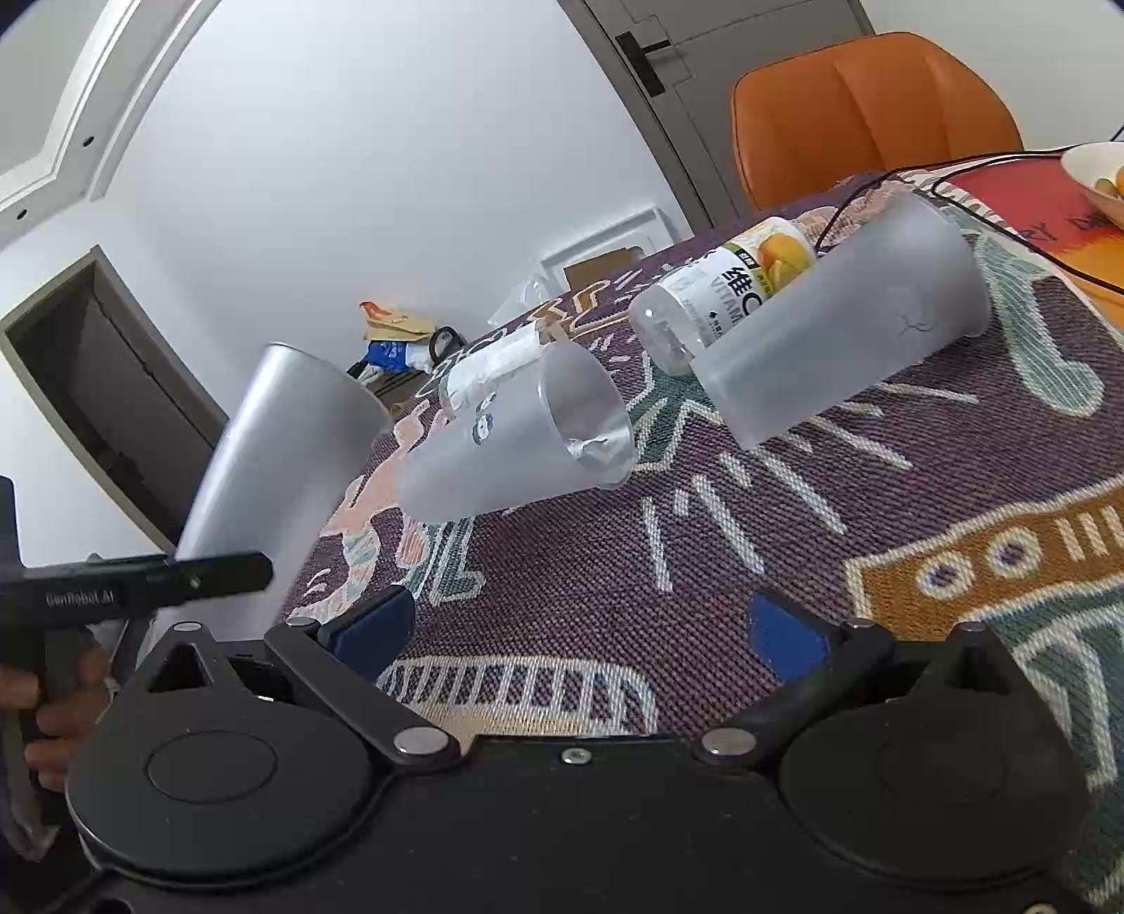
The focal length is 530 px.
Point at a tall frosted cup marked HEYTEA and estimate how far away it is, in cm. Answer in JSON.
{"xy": [552, 433], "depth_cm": 25.7}
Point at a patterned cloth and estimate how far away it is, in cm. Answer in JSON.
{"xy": [966, 486], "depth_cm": 17.1}
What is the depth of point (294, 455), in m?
0.20
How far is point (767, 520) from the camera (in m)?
0.23
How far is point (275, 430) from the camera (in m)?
0.20
